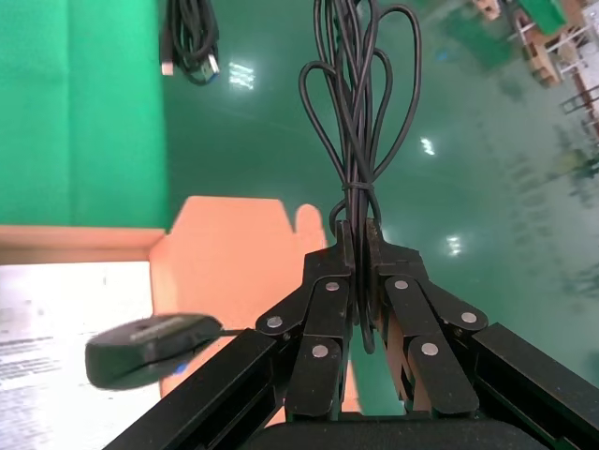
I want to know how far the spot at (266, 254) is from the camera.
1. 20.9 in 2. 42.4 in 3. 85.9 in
1.
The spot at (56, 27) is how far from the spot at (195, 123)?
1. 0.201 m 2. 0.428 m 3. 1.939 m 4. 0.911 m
1.
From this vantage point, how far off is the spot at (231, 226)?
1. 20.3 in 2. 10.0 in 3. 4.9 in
1.
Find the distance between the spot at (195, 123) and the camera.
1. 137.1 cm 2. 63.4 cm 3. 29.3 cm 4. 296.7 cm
2.
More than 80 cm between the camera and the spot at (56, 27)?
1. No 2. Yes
1.
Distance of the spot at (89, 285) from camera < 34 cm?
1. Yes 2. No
2.
